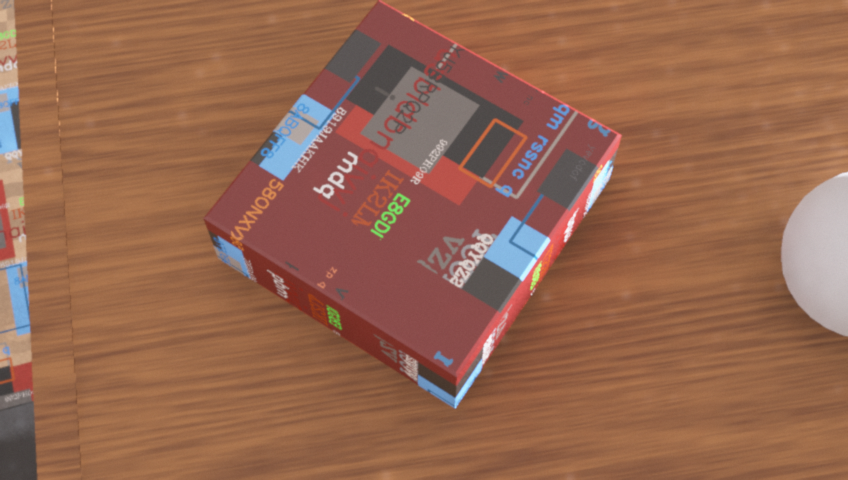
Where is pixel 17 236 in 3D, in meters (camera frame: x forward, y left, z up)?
(1.847, 0.578, 0.005)

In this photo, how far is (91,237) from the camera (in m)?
0.354

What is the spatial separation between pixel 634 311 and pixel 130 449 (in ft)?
0.446

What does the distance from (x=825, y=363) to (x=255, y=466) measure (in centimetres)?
15.0

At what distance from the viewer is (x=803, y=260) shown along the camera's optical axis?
0.319 metres

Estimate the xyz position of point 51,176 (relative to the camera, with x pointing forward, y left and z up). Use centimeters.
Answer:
(36.1, 10.4, 1.8)

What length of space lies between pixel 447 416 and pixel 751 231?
0.323 ft

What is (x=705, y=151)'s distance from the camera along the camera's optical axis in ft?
1.196

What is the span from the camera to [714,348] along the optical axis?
341 millimetres

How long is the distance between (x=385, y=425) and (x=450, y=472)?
21 mm

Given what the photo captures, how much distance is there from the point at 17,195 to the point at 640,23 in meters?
1.627

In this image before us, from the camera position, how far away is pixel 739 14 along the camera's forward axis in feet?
1.257

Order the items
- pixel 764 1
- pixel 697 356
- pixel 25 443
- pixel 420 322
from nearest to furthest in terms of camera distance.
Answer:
1. pixel 420 322
2. pixel 697 356
3. pixel 764 1
4. pixel 25 443

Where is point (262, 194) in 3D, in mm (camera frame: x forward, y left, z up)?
(329, 41, 12)

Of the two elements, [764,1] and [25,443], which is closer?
[764,1]

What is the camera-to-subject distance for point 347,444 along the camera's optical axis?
1.085ft

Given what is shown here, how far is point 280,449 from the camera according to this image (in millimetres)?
330

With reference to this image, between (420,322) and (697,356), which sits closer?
(420,322)

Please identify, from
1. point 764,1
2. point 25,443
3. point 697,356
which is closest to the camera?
point 697,356

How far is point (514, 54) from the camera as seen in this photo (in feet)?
1.239

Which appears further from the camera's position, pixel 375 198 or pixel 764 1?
pixel 764 1

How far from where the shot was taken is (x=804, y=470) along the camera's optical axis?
32.8 cm

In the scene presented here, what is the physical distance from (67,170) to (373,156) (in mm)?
92
